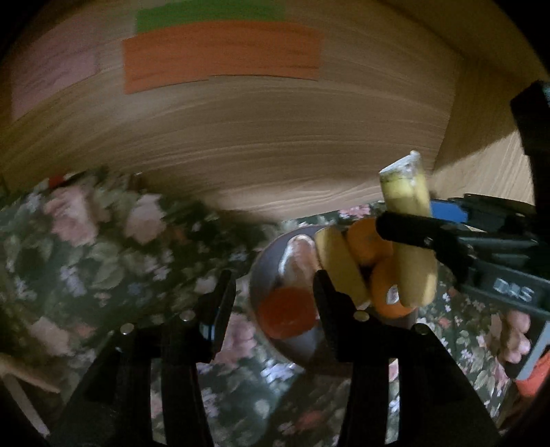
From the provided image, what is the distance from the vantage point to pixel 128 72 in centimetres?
12.4

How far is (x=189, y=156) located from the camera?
0.210 m

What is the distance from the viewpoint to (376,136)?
0.267 m

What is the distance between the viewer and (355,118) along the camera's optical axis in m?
0.239

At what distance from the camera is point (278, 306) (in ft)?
0.512

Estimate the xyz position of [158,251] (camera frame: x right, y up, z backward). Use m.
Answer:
(-0.103, -0.026, -0.166)

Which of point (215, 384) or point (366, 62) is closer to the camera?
point (215, 384)

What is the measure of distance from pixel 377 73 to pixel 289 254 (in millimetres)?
255

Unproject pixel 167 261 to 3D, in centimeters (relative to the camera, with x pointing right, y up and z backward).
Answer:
(-9.8, -3.5, -17.2)

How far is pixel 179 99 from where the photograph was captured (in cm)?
16.6

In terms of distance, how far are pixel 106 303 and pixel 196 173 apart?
0.553 feet

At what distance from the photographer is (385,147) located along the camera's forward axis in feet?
0.936

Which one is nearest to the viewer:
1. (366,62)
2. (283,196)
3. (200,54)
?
(200,54)

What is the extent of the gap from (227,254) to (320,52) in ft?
0.848

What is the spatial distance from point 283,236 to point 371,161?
7.24 inches

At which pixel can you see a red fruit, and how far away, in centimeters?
(287, 313), 15.3 centimeters

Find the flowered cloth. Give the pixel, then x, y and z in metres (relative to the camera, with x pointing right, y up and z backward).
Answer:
(103, 248), at (-0.129, -0.020, -0.120)

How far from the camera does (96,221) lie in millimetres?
114

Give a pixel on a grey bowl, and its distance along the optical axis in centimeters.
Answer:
[265, 268], 22.2 centimeters

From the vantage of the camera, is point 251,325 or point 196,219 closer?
point 251,325

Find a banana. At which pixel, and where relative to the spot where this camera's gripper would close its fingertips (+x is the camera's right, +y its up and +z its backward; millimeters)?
(417, 273), offset (96, 0, 15)
